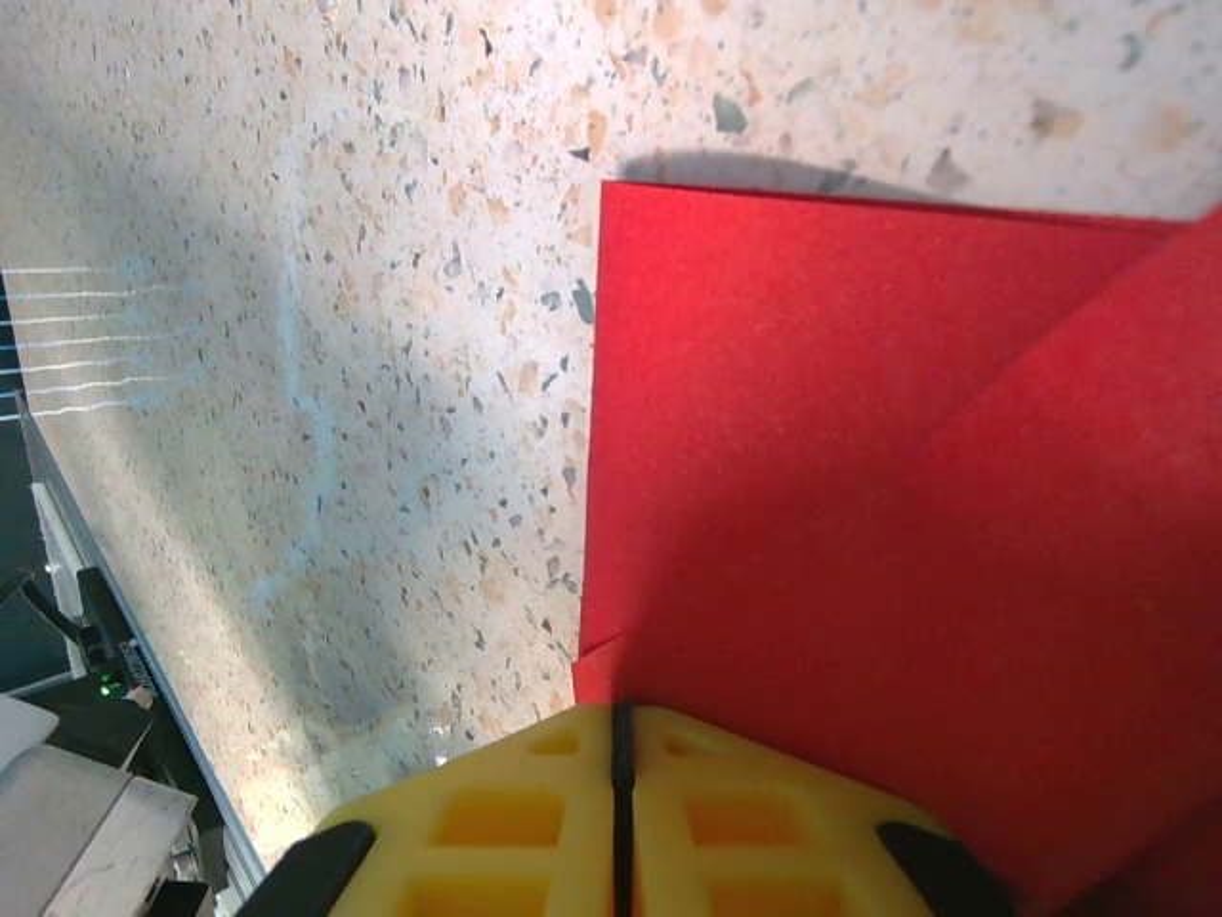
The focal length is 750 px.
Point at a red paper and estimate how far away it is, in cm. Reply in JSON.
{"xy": [905, 447], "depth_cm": 5.9}
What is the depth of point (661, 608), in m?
0.08
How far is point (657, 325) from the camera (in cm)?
7.5
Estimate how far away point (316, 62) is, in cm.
12.0
